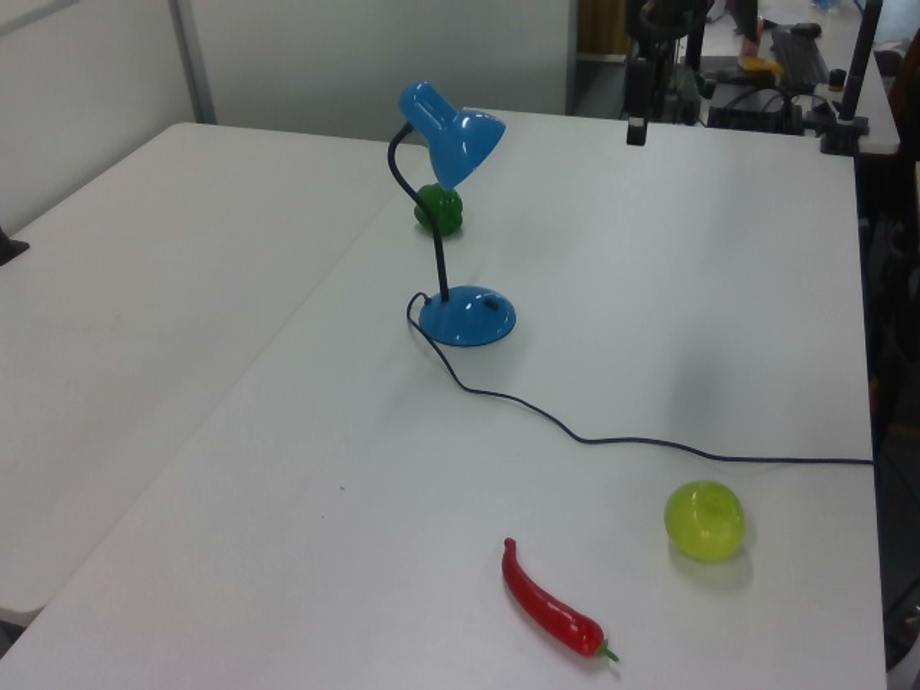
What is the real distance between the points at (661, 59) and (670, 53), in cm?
2.7
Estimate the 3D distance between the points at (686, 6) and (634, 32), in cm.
5.9
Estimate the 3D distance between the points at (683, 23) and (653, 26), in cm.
3.4
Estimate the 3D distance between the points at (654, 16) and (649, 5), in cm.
1.4
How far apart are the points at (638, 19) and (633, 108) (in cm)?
9.4
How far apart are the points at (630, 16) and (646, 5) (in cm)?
2.5
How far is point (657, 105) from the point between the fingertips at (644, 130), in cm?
4.6
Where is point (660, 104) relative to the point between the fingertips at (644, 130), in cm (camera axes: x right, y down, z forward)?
2.3, -3.6, 1.9
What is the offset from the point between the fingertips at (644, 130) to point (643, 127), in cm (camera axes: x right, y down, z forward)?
-1.3, 0.9, -5.2
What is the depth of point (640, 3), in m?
0.946
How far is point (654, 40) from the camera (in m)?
0.959
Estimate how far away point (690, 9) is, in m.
0.956
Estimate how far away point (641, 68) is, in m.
0.949
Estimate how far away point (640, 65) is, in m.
0.948
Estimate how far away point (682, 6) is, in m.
0.942
